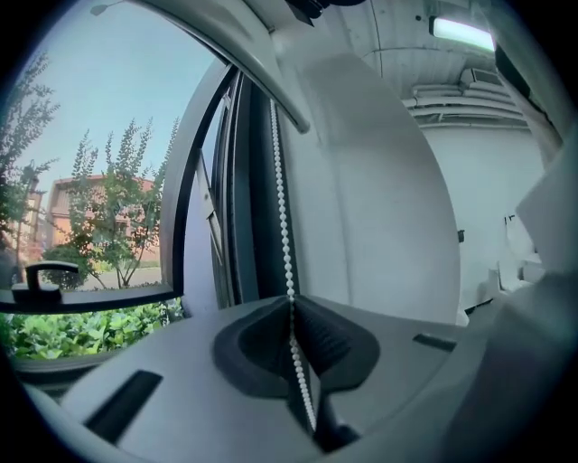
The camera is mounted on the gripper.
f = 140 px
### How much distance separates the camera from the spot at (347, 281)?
About 6.8 inches

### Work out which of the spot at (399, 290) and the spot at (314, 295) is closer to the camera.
The spot at (399, 290)

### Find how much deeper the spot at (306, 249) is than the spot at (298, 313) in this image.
About 4.1 inches

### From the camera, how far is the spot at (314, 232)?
About 7.8 inches

